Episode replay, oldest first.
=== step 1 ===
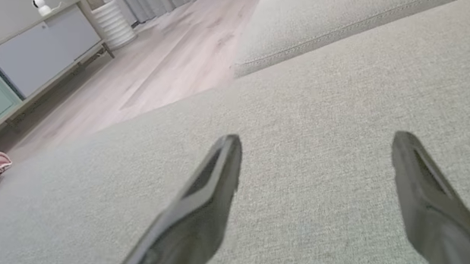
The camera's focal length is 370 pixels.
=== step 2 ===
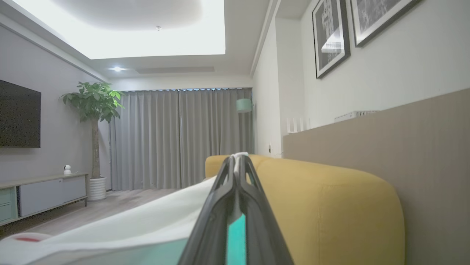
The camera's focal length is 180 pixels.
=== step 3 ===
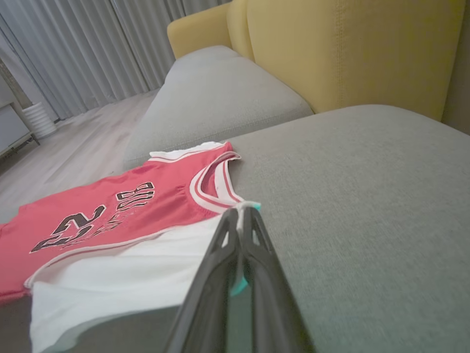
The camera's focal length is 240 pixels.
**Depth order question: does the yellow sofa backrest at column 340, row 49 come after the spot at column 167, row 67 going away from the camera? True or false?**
false

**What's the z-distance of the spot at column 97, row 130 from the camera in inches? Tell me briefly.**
Depth: 98.0 inches.

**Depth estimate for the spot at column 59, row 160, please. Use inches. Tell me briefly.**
Close to 79.2 inches.

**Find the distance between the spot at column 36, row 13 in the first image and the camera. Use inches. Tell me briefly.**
About 124.3 inches.

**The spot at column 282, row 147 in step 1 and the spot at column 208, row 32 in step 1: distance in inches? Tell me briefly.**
approx 92.4 inches

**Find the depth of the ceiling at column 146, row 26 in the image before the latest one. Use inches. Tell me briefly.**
Close to 95.0 inches.

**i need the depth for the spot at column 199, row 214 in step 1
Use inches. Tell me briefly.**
Maybe 3.3 inches.

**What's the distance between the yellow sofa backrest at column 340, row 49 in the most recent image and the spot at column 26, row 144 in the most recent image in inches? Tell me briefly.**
About 141.0 inches, straight-line.

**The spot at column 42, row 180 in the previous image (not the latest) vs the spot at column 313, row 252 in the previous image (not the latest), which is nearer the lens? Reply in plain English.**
The spot at column 313, row 252 in the previous image (not the latest).

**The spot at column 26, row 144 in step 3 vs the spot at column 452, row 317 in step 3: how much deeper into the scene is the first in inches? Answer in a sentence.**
Depth difference is 107.1 inches.

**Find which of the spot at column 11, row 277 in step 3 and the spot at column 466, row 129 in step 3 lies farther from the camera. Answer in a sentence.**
The spot at column 466, row 129 in step 3 sits farther back.

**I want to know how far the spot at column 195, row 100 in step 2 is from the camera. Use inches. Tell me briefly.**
150.4 inches, roughly.

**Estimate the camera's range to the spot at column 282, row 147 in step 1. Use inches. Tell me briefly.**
Somewhere near 11.4 inches.

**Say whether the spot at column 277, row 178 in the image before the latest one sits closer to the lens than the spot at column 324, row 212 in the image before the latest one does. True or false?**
false

